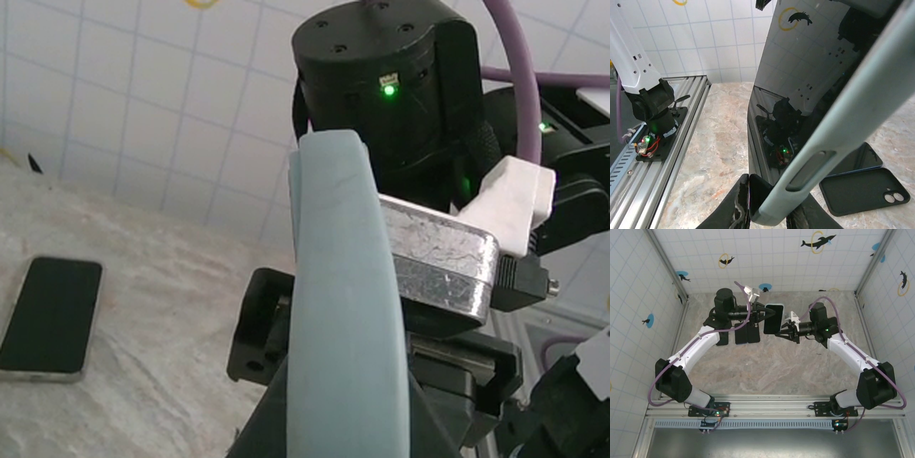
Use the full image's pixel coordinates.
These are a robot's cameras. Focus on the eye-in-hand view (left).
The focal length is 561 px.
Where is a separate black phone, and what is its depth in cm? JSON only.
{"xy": [52, 316], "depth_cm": 51.8}
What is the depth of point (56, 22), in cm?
68.5
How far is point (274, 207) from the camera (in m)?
0.78
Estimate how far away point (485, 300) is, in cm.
13.4
